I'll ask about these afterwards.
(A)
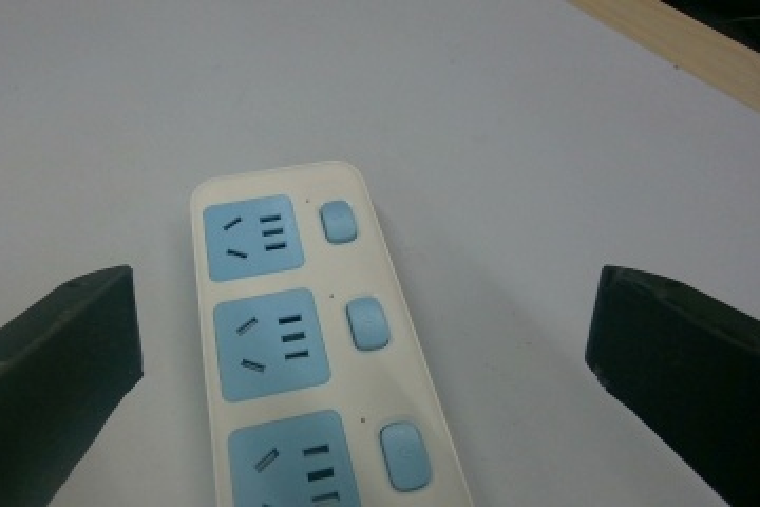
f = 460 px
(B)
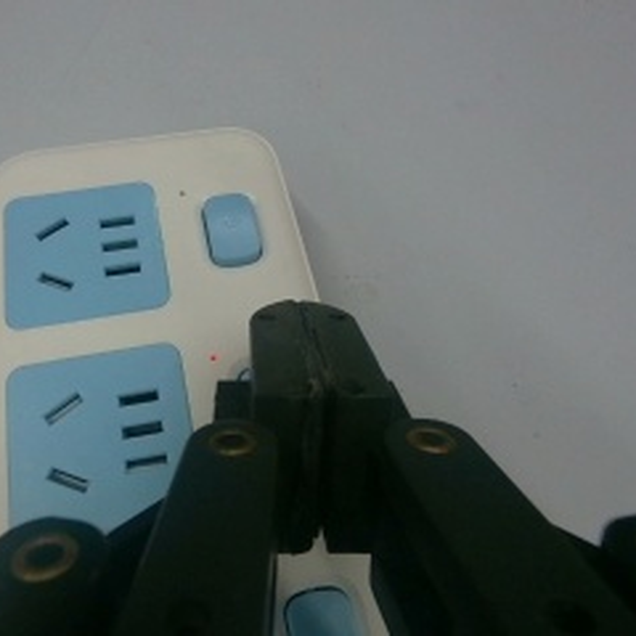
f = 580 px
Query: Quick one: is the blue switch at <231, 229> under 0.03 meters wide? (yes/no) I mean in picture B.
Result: yes
